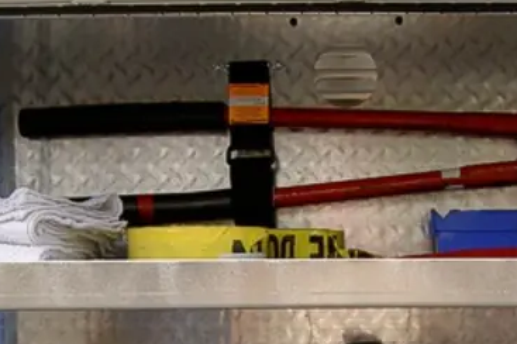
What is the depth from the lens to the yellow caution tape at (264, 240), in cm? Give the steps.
Edge pixels: (127, 255), (373, 255)
Real size across the line of sight: about 28.1 cm
Size in the image = 373 - 127 = 246 px
Focal length: about 1380 px
Depth = focal length * real size / size in the image = 1380 * 28.1 / 246 = 157.6 cm
